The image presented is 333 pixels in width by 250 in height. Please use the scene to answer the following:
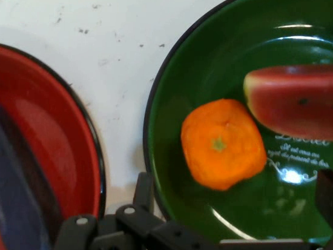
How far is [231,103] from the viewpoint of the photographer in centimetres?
24.9

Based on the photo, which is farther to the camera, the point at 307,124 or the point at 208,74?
the point at 208,74

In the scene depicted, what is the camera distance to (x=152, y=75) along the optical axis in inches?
12.17

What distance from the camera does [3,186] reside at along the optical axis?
278mm

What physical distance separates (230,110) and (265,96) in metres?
0.03

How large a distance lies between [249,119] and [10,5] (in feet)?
0.81

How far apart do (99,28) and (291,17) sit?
0.527ft

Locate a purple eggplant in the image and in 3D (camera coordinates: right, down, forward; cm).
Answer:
(7, 185), at (-11.9, 4.5, 27.7)

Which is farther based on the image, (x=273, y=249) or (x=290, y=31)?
(x=290, y=31)

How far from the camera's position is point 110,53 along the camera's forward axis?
31.8 centimetres

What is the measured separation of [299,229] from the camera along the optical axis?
0.27m

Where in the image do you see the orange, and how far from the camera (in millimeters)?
(223,144), 242 millimeters

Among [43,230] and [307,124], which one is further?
[43,230]

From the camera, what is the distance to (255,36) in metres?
0.29

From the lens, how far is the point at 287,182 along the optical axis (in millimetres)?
279

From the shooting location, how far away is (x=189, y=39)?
0.28 meters

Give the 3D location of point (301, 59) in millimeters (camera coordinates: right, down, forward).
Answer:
(106, -52, 291)

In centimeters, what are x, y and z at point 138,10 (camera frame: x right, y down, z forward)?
(-2.4, -10.0, 32.0)

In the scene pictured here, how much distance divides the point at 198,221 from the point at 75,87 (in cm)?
15.2
